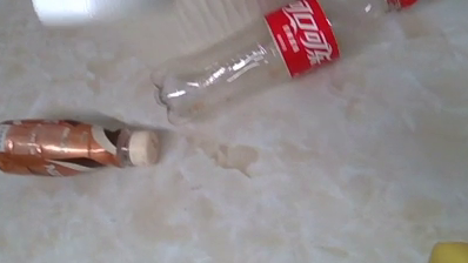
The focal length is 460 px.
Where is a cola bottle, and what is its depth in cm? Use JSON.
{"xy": [302, 36], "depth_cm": 38.0}
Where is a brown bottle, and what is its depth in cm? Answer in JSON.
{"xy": [46, 148], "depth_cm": 43.0}
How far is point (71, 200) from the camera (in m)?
0.453
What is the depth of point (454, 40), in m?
0.389
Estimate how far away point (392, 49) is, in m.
0.408
